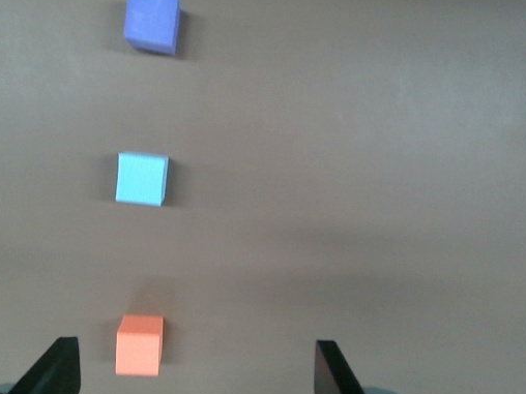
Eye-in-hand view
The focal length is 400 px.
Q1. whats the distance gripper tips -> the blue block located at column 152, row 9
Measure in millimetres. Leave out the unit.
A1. 444

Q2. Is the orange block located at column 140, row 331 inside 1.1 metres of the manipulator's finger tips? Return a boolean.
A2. true

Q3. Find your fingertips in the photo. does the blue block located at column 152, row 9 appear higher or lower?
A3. higher

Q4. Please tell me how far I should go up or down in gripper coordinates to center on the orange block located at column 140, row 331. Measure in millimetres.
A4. down by 171

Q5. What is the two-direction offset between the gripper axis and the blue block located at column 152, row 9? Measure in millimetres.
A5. left by 77, up by 257

